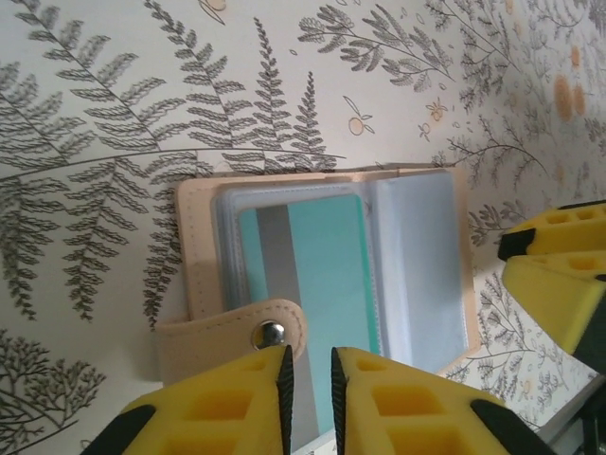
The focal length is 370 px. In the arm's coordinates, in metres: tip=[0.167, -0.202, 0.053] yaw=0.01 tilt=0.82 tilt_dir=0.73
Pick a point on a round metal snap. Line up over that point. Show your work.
Round metal snap: at (268, 334)
Spot straight below the gripper: (261, 343)
Offset right in the picture ≈ 0.003 m
Offset up in the picture ≈ 0.002 m
Picture right, in the arm's axes = (cos(yaw), sin(yaw)) = (cos(0.01), sin(0.01)) = (1.000, 0.010)
Picture up, in the arm's axes = (-sin(yaw), cos(yaw)) = (-0.010, 1.000)
Move = offset right · picture right + offset up · picture up = 0.003 · (1.000, 0.010) + 0.002 · (-0.010, 1.000) = (0.003, 0.002) m
New position = tip + move = (0.167, -0.202) + (0.003, 0.002) = (0.170, -0.200) m
Length of the move = √(0.003² + 0.002²) = 0.004 m
Already lined up (within 0.02 m)? 0.004 < 0.02, so yes
